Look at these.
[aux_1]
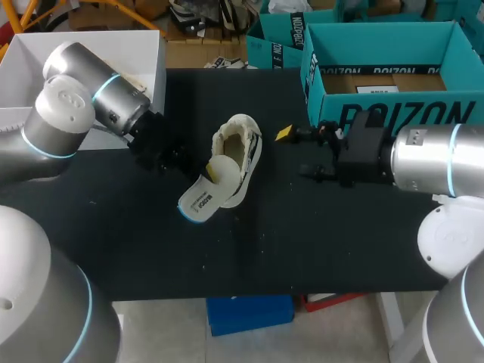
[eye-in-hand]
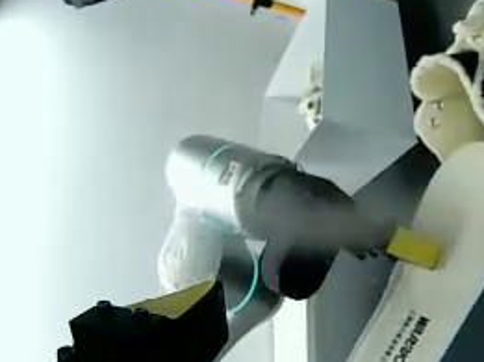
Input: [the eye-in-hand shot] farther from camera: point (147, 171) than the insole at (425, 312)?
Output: yep
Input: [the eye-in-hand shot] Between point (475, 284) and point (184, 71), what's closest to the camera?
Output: point (475, 284)
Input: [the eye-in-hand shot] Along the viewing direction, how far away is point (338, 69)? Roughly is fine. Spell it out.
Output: four hundred ninety-four millimetres
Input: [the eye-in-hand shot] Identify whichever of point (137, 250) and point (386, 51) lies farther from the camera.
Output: point (137, 250)
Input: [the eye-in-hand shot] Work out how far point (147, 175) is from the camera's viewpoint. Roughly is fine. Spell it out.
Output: one thousand seven hundred forty-six millimetres
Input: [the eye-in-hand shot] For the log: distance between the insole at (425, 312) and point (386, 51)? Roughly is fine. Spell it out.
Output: four hundred nineteen millimetres
